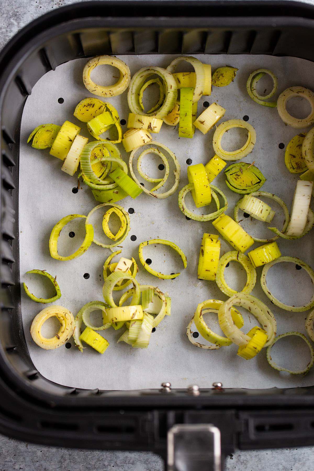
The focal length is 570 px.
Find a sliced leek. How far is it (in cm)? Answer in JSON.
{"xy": [160, 153], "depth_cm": 38.7}
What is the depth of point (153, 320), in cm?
37.5
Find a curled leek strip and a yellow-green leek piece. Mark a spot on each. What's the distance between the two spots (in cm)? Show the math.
Curled leek strip: at (252, 309), depth ≈ 37.8 cm
Yellow-green leek piece: at (163, 243), depth ≈ 38.3 cm
Difference in the image plane ≈ 7.3 cm
Depth difference = 38.3 - 37.8 = 0.5 cm
Straight-line distance = √(difference in the image plane² + depth difference²) = √(7.3² + 0.5²) = 7.3 cm
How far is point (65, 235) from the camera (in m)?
0.387
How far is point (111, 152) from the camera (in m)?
0.387
